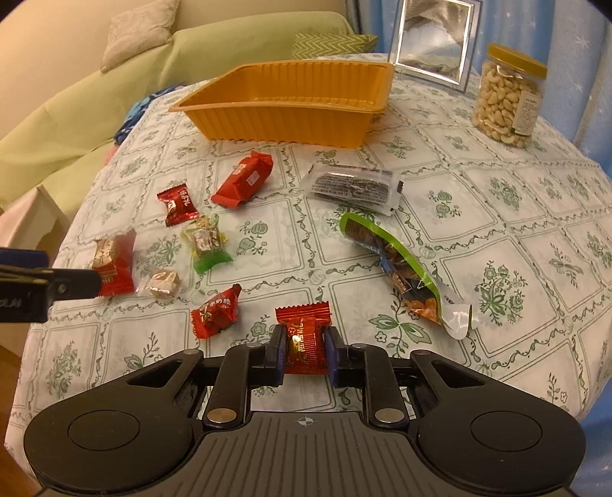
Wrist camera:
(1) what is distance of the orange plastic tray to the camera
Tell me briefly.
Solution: Looks like 401 millimeters.
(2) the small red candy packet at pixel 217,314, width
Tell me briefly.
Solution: My estimate is 22 millimeters.
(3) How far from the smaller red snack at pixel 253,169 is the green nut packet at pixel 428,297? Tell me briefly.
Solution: Around 185 millimeters.
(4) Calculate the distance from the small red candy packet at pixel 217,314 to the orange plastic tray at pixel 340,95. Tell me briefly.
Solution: Estimated: 394 millimeters.
